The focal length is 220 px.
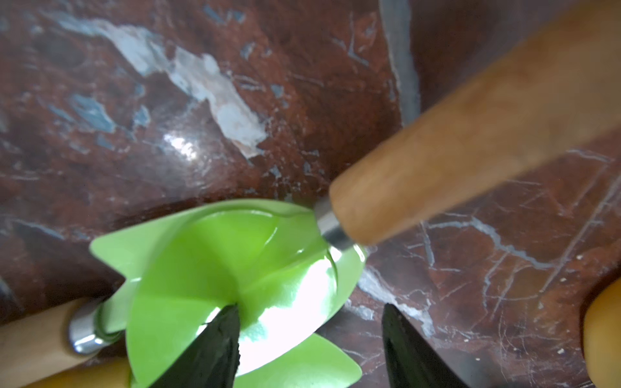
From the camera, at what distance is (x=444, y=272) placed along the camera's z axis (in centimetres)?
10.7

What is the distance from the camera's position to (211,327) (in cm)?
7.9

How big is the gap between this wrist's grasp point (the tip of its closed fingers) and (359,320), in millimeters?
40

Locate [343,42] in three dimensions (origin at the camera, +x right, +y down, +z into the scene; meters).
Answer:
(0.009, -0.039, 0.060)

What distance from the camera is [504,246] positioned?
102 millimetres

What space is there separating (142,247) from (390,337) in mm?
98

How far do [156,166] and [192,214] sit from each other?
0.74 inches

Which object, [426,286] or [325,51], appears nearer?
[325,51]

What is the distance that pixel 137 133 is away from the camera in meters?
0.07

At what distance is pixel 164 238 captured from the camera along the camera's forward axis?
78 mm

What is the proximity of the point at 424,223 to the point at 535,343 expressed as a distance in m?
0.15

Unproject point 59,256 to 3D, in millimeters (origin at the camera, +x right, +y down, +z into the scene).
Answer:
(-97, 23, 85)

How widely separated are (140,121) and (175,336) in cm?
7.8

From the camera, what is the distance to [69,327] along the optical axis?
0.264 ft

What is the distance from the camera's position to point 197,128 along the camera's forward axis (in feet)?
0.22

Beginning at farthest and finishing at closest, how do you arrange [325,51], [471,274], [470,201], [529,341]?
[529,341] → [471,274] → [470,201] → [325,51]

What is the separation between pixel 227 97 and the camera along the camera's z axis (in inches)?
2.50

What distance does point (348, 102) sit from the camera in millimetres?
67

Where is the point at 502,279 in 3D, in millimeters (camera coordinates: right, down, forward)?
(101, 43, 114)

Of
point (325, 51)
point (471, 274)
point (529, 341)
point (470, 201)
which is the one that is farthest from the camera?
point (529, 341)

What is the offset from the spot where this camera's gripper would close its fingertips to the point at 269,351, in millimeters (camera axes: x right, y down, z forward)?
(-18, 15, 0)

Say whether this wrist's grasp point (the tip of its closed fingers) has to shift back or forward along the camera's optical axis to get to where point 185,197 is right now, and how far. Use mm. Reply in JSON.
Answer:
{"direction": "back", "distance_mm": 18}

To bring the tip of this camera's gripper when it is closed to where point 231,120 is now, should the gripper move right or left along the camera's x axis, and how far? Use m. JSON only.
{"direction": "left", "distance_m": 0.024}

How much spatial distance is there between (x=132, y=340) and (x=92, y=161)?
0.218 feet

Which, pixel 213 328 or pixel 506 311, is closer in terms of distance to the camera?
pixel 213 328

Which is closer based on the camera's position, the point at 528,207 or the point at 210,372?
the point at 210,372

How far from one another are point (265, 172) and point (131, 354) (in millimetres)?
91
